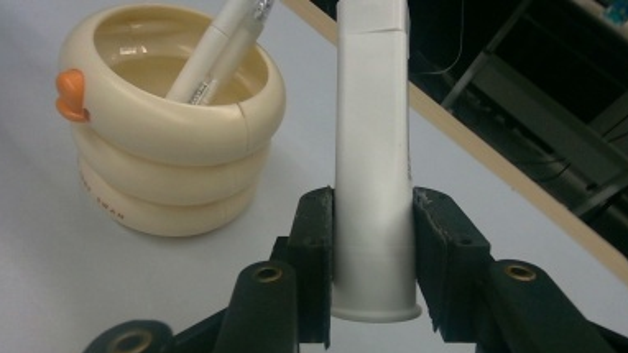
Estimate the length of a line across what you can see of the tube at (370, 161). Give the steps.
Physical size ≈ 1.8 cm
Opposite edges: (336, 161), (408, 161)
Size in pixels = 408 − 336 = 72 px
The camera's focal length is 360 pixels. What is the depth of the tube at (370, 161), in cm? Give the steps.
Depth = focal length × physical size ÷ size in pixels = 360 × 1.8 ÷ 72 = 9.0 cm
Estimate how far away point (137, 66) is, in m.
0.20
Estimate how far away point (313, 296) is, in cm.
6.7
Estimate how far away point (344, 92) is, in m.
0.09
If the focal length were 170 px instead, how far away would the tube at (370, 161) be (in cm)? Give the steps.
Depth = focal length × physical size ÷ size in pixels = 170 × 1.8 ÷ 72 = 4.2 cm
